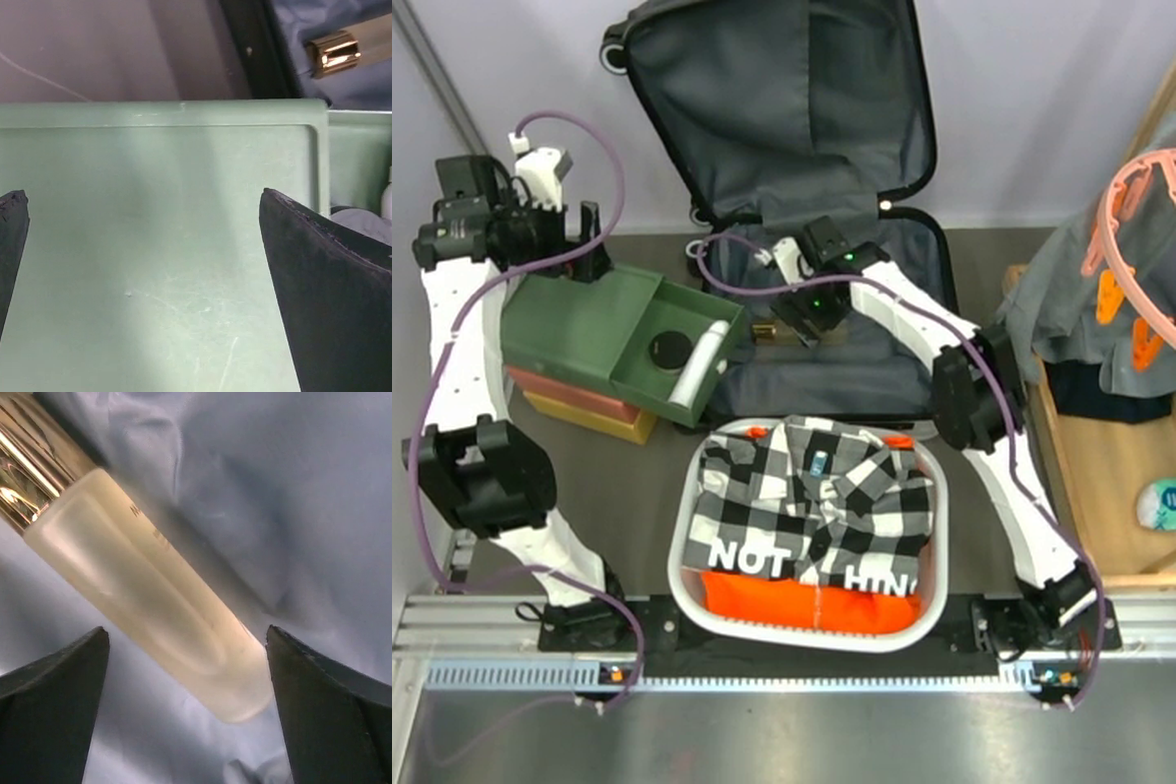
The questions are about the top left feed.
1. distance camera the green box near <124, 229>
7.5 inches.
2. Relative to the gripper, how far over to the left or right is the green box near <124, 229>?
0.3 inches to the left.
